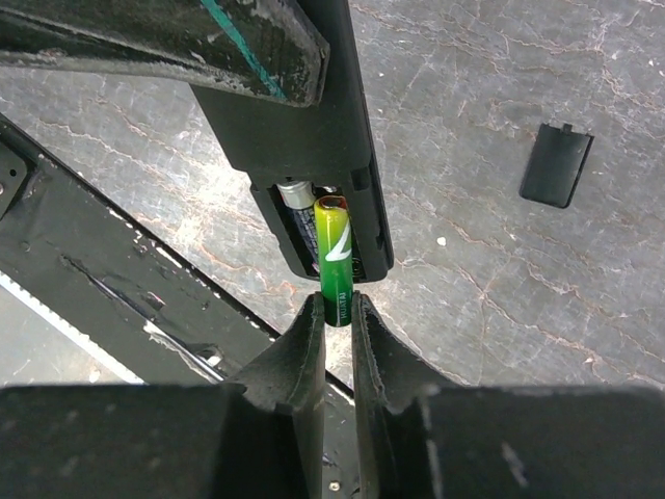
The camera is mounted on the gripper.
Tell me how far into the scene pixel (x=62, y=169) sits, measured from the camera.
(a) 389mm (b) 177mm
=> a
If you stretched a string from pixel (x=65, y=168) straight to pixel (x=271, y=159), how long would it be?
(a) 641mm (b) 1156mm (c) 356mm
=> c
depth of pixel (x=271, y=159)
(a) 187mm (b) 308mm (c) 113mm
=> c
Am I right that pixel (x=558, y=66) is closer to the camera than pixel (x=62, y=86), or not?
(a) Yes (b) No
=> a
What's the camera's distance to pixel (x=455, y=207)?
(a) 1607mm (b) 351mm (c) 751mm (d) 164mm
=> b
How far back from the lens is pixel (x=395, y=202)?
(a) 356mm (b) 558mm
=> a
